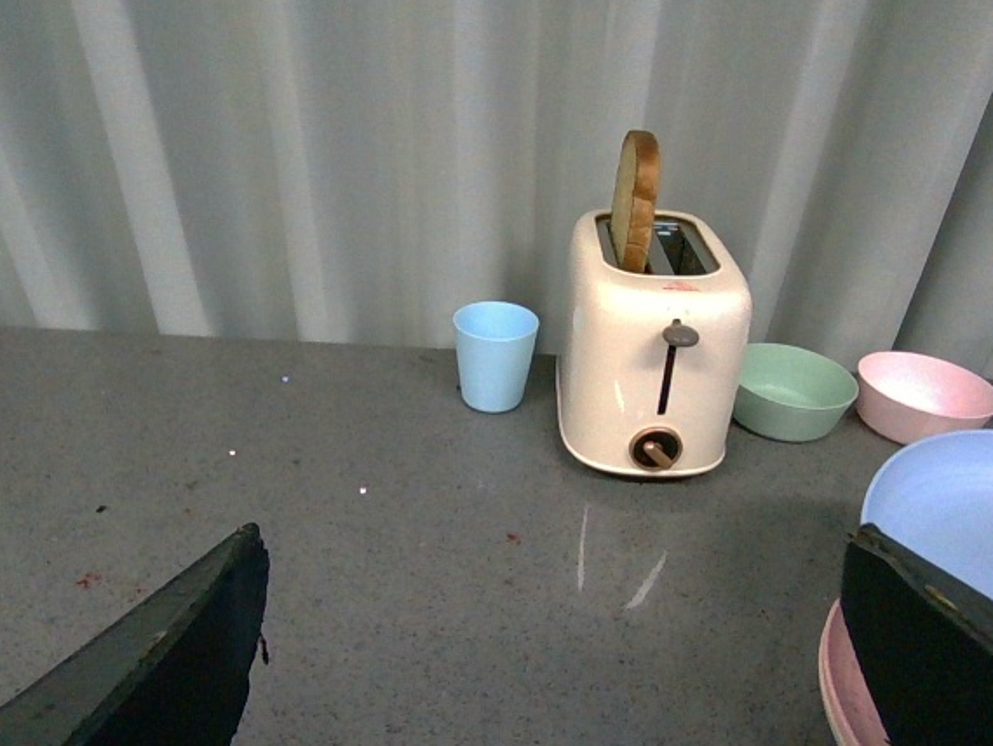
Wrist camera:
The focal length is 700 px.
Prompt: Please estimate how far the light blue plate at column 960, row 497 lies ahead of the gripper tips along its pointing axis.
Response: about 0.228m

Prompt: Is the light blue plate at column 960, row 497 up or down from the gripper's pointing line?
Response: down

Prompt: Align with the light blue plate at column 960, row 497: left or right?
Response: right

